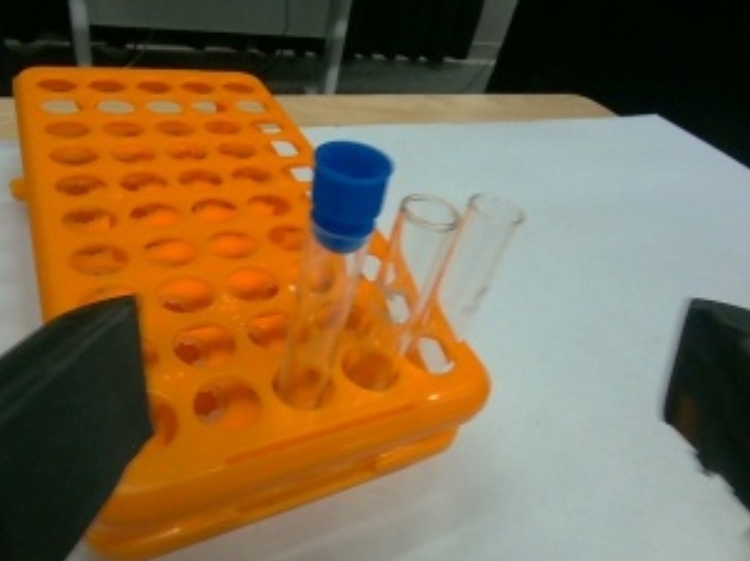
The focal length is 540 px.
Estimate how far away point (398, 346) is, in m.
0.162
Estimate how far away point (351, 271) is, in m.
0.125
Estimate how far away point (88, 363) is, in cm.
7.0
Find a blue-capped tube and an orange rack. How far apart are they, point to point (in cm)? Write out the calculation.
Blue-capped tube: pixel (353, 167), depth ≈ 11.2 cm
Orange rack: pixel (162, 187), depth ≈ 22.2 cm
Offset across the image ≈ 8.1 cm
Depth offset = 22.2 − 11.2 = 11.0 cm
Distance = √(offset across the image² + depth offset²) = √(8.1² + 11.0²) = 13.7 cm
